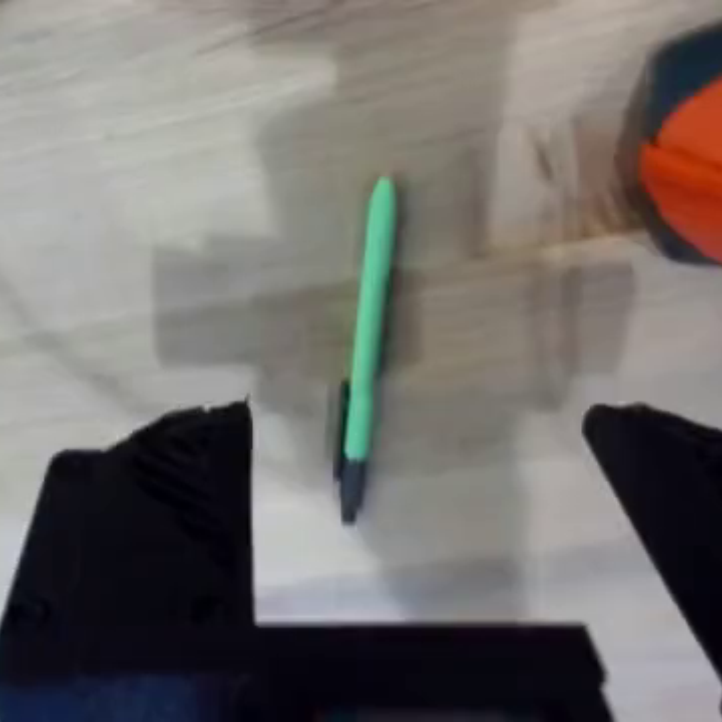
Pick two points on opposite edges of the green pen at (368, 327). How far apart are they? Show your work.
Actual size ≈ 14.4 cm
Edges: (342, 517), (389, 177)
Size in pixels = sqrt((389 - 342)^2 + (517 - 177)^2) = 343 px
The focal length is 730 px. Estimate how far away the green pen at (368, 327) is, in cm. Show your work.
Depth = focal length * actual size / size in pixels = 730 * 14.4 / 343 = 30.6 cm
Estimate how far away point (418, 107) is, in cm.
26.4
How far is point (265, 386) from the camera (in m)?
0.31
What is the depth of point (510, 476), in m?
0.32
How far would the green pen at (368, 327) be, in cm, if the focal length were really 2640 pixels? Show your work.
Depth = focal length * actual size / size in pixels = 2640 * 14.4 / 343 = 110.8 cm
